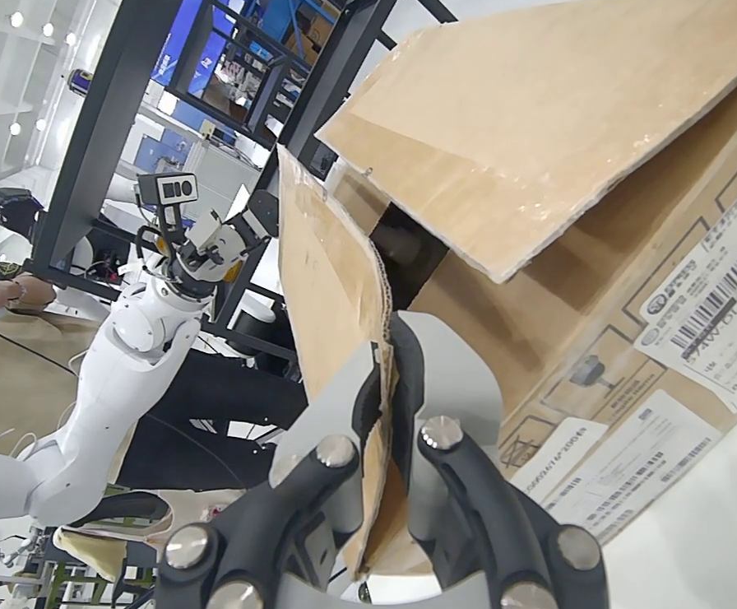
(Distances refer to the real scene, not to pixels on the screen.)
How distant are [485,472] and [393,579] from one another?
1.148 ft

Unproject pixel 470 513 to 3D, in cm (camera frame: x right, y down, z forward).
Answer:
(1.7, 3.8, 6.7)

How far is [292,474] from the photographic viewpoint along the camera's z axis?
77 millimetres

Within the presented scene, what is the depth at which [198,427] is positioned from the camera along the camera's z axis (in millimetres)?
988

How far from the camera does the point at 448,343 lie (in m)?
0.10

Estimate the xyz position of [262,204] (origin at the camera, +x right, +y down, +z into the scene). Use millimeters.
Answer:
(-135, -119, 509)

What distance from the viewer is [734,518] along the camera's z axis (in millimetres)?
174

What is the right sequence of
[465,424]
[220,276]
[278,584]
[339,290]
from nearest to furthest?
[278,584]
[465,424]
[339,290]
[220,276]

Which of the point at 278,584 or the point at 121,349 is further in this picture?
the point at 121,349

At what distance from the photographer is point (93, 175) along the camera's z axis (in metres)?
0.78

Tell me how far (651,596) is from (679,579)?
18 mm

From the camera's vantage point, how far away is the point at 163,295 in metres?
0.53

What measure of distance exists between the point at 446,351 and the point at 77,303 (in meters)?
1.15

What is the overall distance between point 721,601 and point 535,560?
0.21 metres

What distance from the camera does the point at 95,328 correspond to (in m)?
0.94

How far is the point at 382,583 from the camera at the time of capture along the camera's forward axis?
0.35m

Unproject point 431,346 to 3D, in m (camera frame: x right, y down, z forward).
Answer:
(0.015, 0.012, 0.101)

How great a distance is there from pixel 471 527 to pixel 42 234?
2.896 feet

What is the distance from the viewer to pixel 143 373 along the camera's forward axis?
571mm

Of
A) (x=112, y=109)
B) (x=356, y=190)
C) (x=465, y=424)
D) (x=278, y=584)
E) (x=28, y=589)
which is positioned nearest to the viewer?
(x=278, y=584)

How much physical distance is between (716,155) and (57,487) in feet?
2.59

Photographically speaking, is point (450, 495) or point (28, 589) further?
point (28, 589)

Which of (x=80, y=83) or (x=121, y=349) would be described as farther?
(x=80, y=83)
